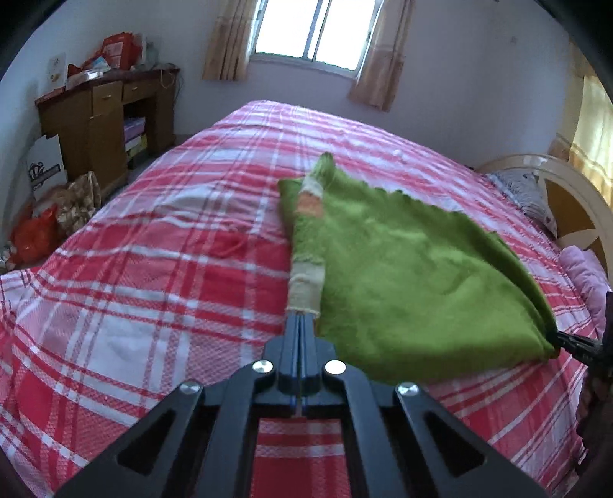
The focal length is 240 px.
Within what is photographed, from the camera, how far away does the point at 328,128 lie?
0.703 meters

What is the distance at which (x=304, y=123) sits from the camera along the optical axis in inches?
26.77

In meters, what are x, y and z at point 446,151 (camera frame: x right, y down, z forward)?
(1.485, -1.104, 1.839)

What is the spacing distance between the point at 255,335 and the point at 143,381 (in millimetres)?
75

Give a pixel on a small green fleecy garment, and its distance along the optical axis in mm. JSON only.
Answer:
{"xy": [402, 276], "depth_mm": 190}

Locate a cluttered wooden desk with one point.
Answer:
[103, 114]

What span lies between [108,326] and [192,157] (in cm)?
30.1

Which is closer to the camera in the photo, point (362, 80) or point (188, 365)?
point (188, 365)

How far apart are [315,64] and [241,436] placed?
2.185 m

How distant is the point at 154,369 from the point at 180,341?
0.95 inches

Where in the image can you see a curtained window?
(314, 30)

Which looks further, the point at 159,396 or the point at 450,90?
the point at 450,90

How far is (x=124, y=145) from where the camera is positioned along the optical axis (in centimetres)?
102.6

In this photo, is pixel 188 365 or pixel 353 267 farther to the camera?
pixel 353 267

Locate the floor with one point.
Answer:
[141,167]

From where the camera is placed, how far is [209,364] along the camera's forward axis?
115 millimetres

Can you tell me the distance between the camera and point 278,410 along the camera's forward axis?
0.066 metres

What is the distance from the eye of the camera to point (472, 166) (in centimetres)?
179.8

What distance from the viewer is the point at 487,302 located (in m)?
0.183

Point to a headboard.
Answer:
(566,199)

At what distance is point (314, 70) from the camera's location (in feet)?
4.776

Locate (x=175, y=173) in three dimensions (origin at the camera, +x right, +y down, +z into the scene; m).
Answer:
(-0.169, -0.119, 0.272)
